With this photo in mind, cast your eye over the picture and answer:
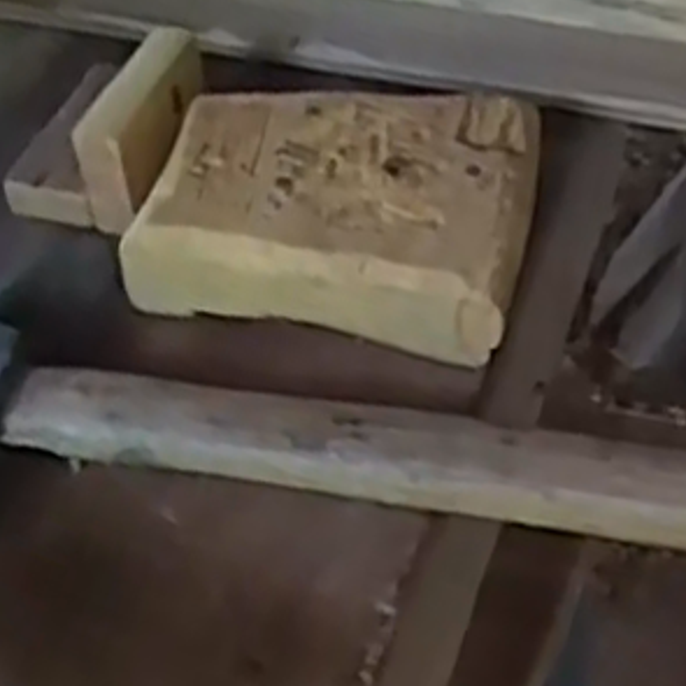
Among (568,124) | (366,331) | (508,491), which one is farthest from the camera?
(568,124)

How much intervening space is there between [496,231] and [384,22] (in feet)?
0.56

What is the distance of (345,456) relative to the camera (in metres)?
0.44

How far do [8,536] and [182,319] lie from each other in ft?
0.34

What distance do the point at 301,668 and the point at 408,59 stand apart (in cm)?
27.6

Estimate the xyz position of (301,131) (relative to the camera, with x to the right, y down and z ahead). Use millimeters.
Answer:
(-15, -77, 520)

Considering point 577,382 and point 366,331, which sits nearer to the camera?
point 366,331

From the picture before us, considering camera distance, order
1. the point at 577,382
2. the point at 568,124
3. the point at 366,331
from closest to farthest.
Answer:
the point at 366,331, the point at 568,124, the point at 577,382

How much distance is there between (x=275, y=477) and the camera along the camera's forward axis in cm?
45.0

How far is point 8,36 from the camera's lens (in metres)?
0.64

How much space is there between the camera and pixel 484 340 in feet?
1.56

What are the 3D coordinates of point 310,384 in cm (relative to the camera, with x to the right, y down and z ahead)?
(-1.1, 1.4, 50.0)

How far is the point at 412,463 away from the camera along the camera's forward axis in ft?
1.44

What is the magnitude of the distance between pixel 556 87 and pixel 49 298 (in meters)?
0.22

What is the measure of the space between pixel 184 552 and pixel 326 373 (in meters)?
0.09

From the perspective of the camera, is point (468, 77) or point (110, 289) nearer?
point (110, 289)

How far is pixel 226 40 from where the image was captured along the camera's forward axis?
0.62 meters

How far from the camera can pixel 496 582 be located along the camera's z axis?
21.12 inches

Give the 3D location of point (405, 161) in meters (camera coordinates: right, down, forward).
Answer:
(0.022, -0.064, 0.504)

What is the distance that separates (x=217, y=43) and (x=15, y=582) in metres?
0.27

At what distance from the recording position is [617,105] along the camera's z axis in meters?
0.56

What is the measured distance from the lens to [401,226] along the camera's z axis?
0.48 m

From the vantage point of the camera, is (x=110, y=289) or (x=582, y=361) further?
(x=582, y=361)
